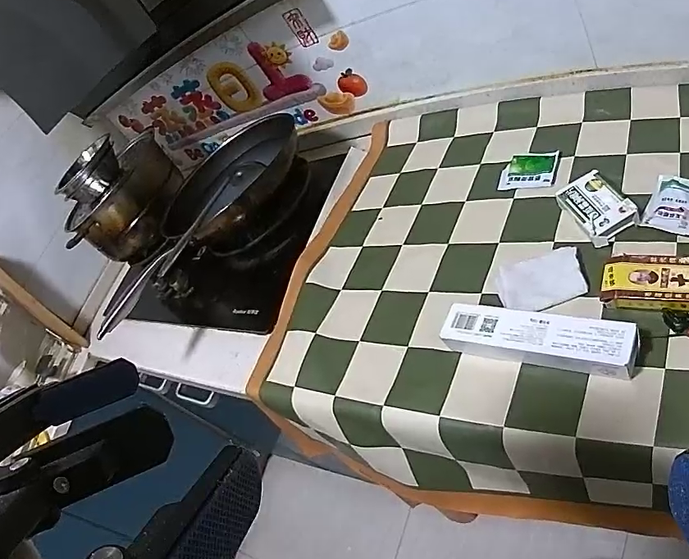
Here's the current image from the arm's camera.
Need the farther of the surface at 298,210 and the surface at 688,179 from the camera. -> the surface at 298,210
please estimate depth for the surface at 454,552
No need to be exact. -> 116 cm
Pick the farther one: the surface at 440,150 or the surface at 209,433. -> the surface at 209,433
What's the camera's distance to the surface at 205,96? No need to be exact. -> 114 cm
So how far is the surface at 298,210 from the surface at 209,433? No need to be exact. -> 93 cm
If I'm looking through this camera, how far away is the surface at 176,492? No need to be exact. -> 141 cm
